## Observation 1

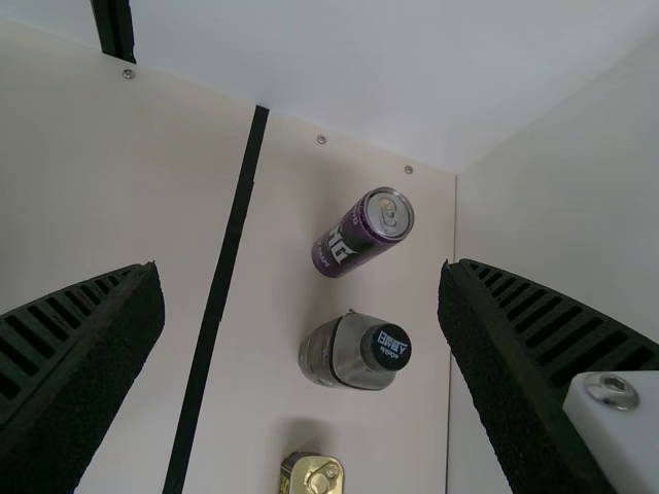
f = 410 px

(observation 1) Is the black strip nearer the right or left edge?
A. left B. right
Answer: A
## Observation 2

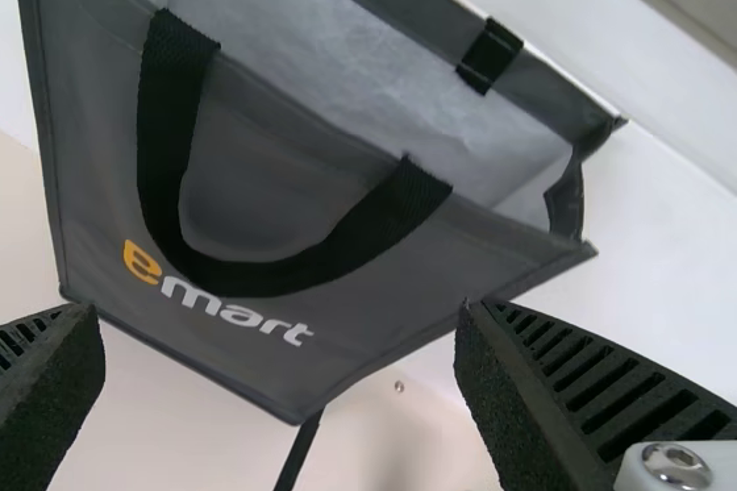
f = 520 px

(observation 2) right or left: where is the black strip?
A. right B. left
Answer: A
